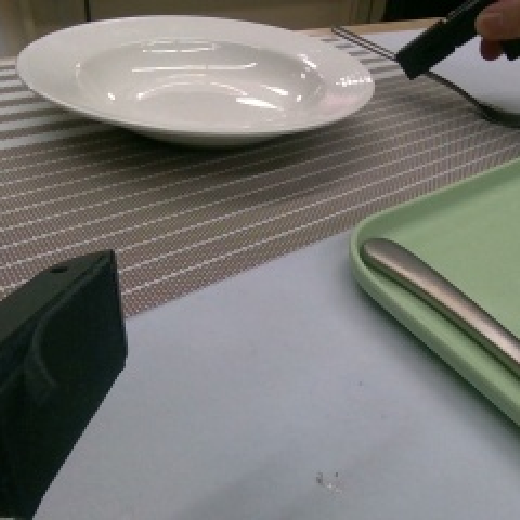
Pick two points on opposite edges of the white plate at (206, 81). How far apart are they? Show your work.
True size: about 19.6 cm
Edge pixels: (24, 82), (371, 82)
Size in pixels = 371 - 24 = 347 px
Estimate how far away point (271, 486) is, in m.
0.13
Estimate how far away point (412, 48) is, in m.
0.35
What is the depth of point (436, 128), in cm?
33.9
